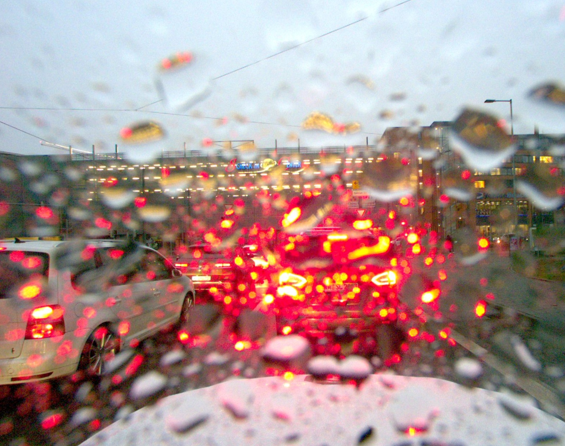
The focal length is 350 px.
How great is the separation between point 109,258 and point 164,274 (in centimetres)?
141

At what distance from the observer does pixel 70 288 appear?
13.0 ft

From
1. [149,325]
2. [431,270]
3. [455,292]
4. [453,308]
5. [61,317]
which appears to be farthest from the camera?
[431,270]

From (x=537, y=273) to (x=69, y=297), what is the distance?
524 inches

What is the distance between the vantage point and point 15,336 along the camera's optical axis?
3.65 m

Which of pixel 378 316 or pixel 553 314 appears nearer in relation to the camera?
pixel 378 316

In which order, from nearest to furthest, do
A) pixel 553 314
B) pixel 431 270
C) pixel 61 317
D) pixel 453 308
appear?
pixel 61 317
pixel 553 314
pixel 453 308
pixel 431 270

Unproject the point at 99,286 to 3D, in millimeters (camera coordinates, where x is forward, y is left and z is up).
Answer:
(4380, 2084, -736)

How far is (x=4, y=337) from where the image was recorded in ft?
12.0

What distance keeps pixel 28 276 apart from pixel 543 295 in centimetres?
949

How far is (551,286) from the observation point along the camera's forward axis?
8.44 meters

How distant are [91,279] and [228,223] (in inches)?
892

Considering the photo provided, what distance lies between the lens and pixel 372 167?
24.2 metres

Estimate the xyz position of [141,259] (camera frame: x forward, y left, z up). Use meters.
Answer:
(5.60, 2.06, -0.55)

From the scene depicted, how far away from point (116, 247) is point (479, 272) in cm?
1250

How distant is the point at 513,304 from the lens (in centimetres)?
705

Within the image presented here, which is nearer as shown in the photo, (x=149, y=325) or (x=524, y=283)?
(x=149, y=325)

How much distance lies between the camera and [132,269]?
5241 mm

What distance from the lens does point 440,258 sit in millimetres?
22029

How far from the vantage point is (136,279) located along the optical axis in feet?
16.8

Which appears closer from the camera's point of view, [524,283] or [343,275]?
[343,275]

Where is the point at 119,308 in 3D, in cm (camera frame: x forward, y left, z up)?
(465, 198, -107)

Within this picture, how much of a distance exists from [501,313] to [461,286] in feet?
10.1
